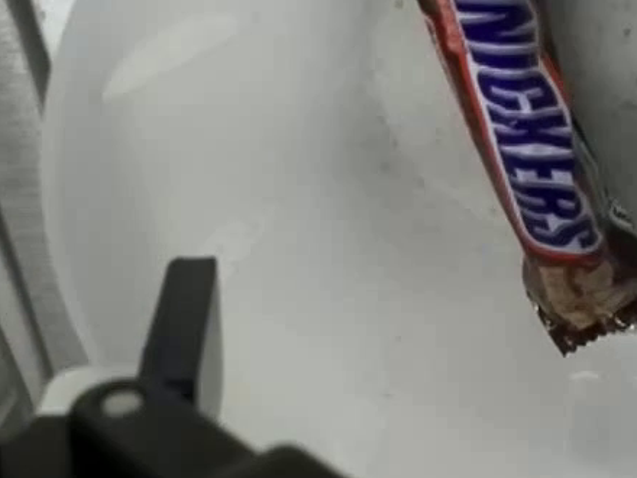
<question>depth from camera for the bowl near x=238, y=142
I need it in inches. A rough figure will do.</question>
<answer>9</answer>
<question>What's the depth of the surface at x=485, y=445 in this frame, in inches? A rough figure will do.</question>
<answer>11</answer>
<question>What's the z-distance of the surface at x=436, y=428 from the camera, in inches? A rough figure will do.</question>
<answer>11</answer>
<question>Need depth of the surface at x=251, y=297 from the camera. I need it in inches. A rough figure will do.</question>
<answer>10</answer>
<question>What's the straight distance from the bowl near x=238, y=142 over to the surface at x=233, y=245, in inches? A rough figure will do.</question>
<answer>1</answer>
